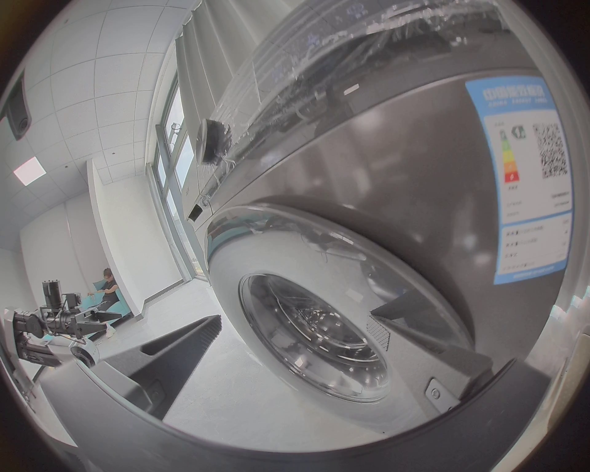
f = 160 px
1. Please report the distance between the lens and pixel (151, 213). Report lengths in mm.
2784 millimeters
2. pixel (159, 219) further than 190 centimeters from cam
Yes
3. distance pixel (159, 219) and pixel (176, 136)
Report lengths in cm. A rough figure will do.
217 centimeters
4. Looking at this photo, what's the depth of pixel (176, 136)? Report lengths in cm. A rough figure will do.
156 centimeters
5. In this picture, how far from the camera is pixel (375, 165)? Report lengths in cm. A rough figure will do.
7 centimeters
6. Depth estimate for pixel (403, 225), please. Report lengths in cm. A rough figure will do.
8 centimeters
